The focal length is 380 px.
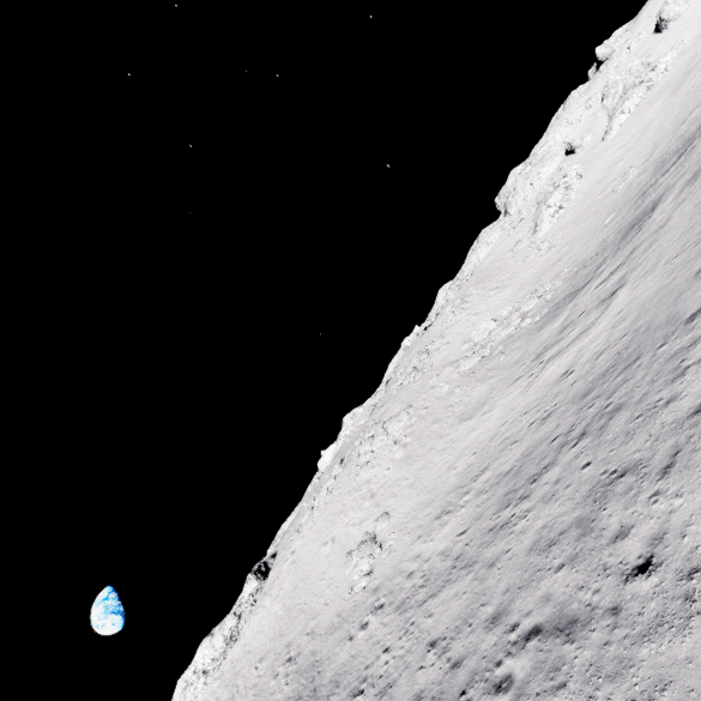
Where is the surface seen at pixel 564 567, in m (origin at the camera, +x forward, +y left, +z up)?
(9.28, -5.26, -5.29)

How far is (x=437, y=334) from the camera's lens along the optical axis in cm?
4573

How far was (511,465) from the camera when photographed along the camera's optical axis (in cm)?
1639

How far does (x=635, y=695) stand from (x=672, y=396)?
7268mm

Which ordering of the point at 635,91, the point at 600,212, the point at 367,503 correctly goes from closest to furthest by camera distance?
the point at 367,503 → the point at 600,212 → the point at 635,91

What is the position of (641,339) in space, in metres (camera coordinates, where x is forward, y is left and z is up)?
(13.67, -10.57, 0.39)

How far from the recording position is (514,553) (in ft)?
38.6

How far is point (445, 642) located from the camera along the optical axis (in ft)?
38.7

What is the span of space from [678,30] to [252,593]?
3171 inches

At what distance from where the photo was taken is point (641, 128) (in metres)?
40.8

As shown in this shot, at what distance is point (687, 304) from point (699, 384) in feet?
14.8

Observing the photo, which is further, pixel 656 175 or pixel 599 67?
pixel 599 67

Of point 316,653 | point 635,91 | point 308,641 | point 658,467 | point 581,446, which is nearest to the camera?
point 658,467

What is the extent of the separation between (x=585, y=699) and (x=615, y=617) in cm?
148

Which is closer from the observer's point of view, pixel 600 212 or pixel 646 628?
pixel 646 628

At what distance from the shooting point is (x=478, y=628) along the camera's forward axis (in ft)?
35.3

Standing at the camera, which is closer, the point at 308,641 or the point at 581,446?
the point at 581,446

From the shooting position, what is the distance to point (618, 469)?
10.0m

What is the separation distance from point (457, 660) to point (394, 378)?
124ft

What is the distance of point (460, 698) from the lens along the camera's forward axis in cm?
946

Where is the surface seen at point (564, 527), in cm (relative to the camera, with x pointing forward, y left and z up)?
(1035, -587, -483)

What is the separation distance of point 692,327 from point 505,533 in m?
8.78

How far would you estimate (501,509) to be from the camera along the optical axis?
14426 millimetres
